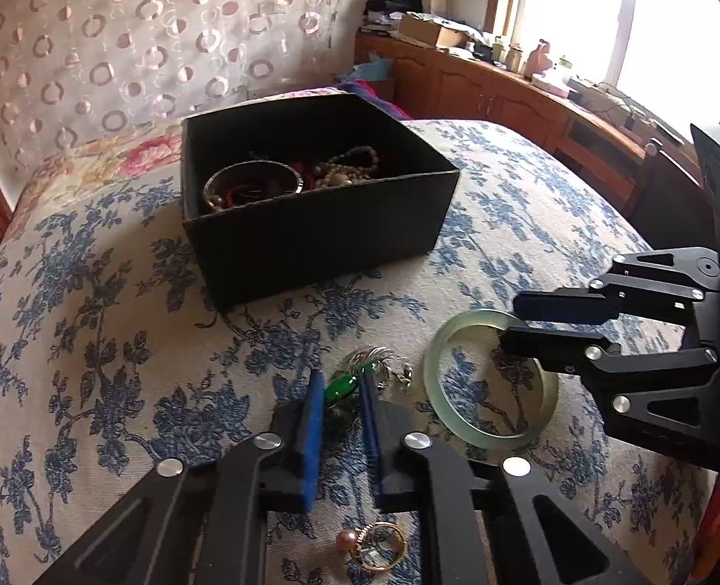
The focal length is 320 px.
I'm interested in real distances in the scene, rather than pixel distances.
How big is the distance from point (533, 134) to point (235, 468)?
1455mm

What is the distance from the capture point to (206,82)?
1.43 meters

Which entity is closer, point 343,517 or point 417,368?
point 343,517

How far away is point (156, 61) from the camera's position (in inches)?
45.22

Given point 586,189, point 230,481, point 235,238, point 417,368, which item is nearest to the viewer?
point 230,481

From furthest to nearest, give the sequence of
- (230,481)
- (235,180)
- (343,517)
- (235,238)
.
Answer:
1. (235,180)
2. (235,238)
3. (343,517)
4. (230,481)

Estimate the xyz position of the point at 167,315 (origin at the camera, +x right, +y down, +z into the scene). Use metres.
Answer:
(-0.098, 0.011, 0.142)

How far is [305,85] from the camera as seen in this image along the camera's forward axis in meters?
1.75

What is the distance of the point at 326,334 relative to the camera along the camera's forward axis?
0.15 meters

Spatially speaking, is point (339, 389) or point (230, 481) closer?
point (230, 481)

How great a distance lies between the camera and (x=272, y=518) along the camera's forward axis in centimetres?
9.2

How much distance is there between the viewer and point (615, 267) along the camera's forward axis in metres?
0.14

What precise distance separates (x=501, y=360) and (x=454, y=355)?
2.6cm

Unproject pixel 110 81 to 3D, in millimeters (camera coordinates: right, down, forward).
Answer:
(-1342, -1187, 1055)

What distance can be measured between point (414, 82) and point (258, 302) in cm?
182.6

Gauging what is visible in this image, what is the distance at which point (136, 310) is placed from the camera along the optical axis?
14.0cm

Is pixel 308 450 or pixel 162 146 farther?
pixel 162 146

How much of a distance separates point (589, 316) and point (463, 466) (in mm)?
121

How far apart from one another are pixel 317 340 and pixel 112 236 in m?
0.17

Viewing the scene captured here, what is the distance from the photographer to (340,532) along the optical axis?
0.09 metres

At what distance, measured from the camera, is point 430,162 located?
161mm

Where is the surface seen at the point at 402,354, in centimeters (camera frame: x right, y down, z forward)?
(1.9, 2.8, 14.3)

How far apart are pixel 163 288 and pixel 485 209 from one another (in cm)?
22.7
